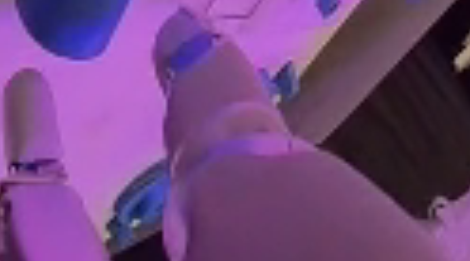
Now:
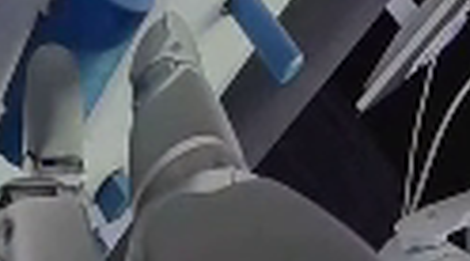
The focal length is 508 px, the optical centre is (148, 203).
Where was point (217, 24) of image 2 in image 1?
out of view
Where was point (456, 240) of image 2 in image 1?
out of view
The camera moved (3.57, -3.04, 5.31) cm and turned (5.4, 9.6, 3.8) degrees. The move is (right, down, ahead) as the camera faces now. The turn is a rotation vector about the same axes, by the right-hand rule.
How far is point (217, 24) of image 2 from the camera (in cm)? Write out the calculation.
In image 1: out of view, so can't triangulate
Depth ≈ 25.4 cm
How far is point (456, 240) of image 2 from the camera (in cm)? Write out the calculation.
In image 1: out of view, so can't triangulate
Depth ≈ 32.2 cm
